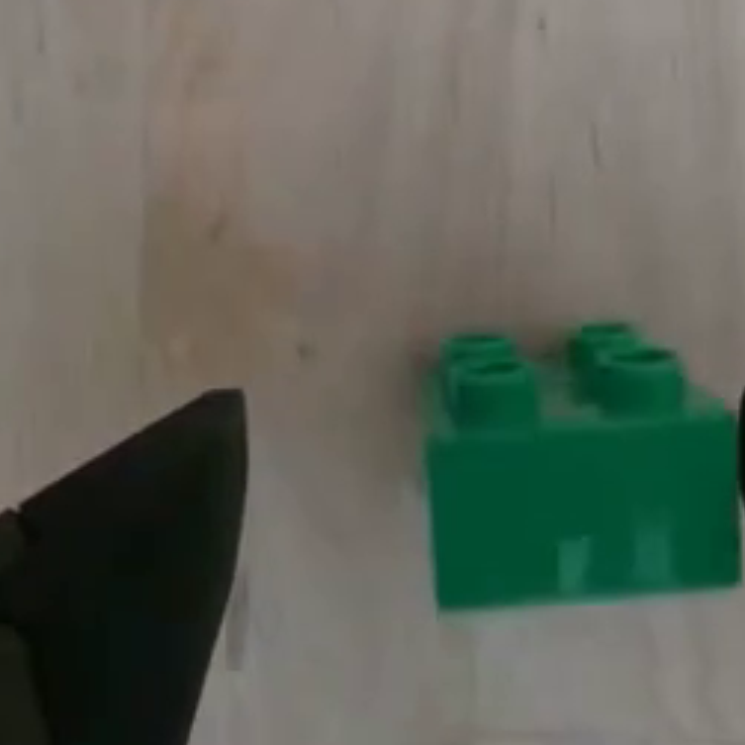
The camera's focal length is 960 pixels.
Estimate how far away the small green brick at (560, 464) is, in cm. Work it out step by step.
Actual span ≈ 3.1 cm
Endpoints: (428, 474), (733, 452)
Span in pixels = √((733 − 428)² + (474 − 452)²) = 306 px
Distance from the camera = focal length × actual span / span in pixels = 960 × 3.1 / 306 = 9.7 cm
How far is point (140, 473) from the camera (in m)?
0.081
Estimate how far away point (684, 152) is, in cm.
12.4
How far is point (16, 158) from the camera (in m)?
0.122
